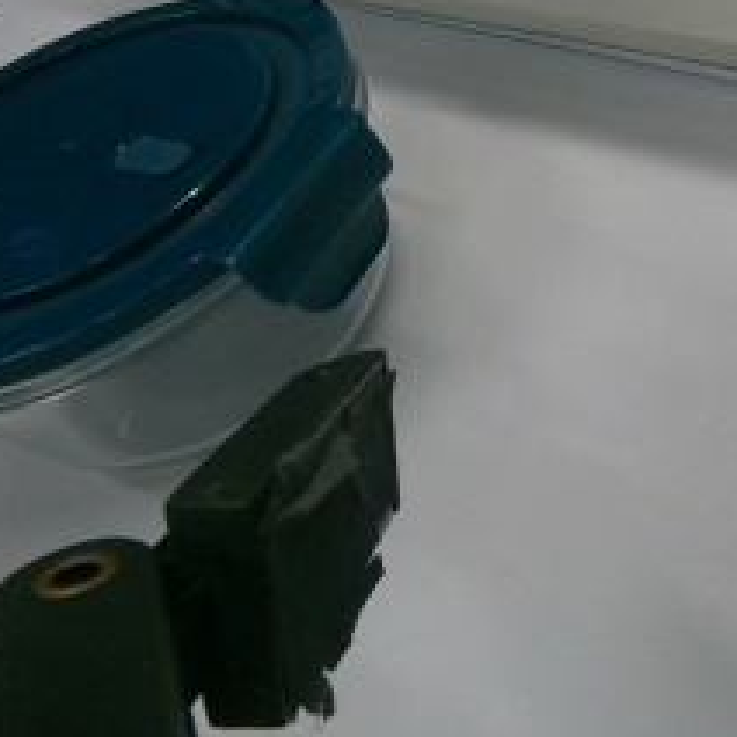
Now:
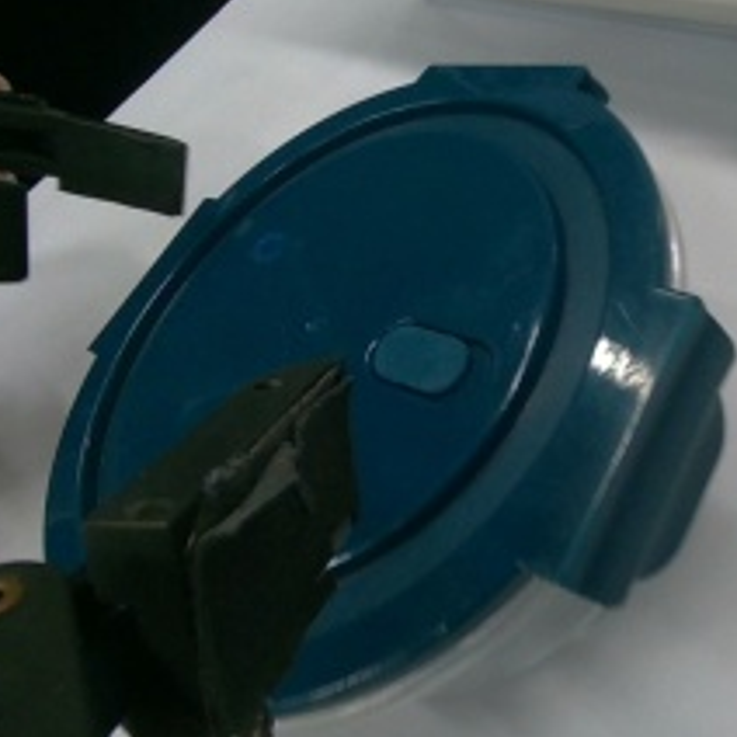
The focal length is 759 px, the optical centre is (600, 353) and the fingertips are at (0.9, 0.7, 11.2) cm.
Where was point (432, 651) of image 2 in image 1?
[101, 333]
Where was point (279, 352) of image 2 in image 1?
[33, 167]
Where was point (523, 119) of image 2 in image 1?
[262, 26]
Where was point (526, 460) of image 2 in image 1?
[223, 203]
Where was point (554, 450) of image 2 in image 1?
[245, 191]
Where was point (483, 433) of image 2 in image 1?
[190, 195]
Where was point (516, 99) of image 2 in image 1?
[259, 10]
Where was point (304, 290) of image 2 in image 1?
[64, 122]
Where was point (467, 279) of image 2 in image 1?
[197, 112]
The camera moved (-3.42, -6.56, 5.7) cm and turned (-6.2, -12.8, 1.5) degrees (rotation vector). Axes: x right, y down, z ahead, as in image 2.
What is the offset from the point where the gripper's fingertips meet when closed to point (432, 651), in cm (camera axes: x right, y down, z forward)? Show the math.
Match in image 1: (101, 333)
Lens distortion: small
Without the rotation = (101, 333) rotated by (6.2, 12.8, -1.5) degrees = (312, 266)
Disparity in y = 266 − 651 = -385 px
Pixels from centre = 266 − 353 = -87 px
Depth = (focal length × move down − pixels from centre × move ahead) / disparity = (759 × (-6.56) − (-87) × 5.7) / (-385) = (-4979.04 − (-495.9)) / (-385) = -4483.14 / (-385) = 11.6 cm
Right of the camera = (x − centre x) × depth / focal length = (432 − 600) × 11.6 / 759 = -2.6 cm
Down from the camera = (y − centre y) × depth / focal length = (651 − 353) × 11.6 / 759 = 4.6 cm
Offset = (right, down, depth) − fingertips = (-2.6, 4.6, 11.6) − (0.9, 0.7, 11.2) = (-3.5, 3.9, 0.4) cm
If I closed now, would that point be between the fingertips? no
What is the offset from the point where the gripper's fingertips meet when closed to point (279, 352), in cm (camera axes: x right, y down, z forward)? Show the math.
Match in image 1: (33, 167)
Lens distortion: small
Without the rotation = (33, 167) rotated by (6.2, 12.8, -1.5) degrees = (246, 118)
Disparity in y = 118 − 352 = -234 px
Pixels from centre = 118 − 353 = -235 px
Depth = (focal length × move down − pixels from centre × move ahead) / disparity = (759 × (-6.56) − (-235) × 5.7) / (-234) = (-4979.04 − (-1339.5)) / (-234) = -3639.54 / (-234) = 15.6 cm
Right of the camera = (x − centre x) × depth / focal length = (279 − 600) × 15.6 / 759 = -6.6 cm
Down from the camera = (y − centre y) × depth / focal length = (352 − 353) × 15.6 / 759 = 0.0 cm
Offset = (right, down, depth) − fingertips = (-6.6, 0.0, 15.6) − (0.9, 0.7, 11.2) = (-7.5, -0.7, 4.4) cm
If I closed now, would that point be between the fingertips? no
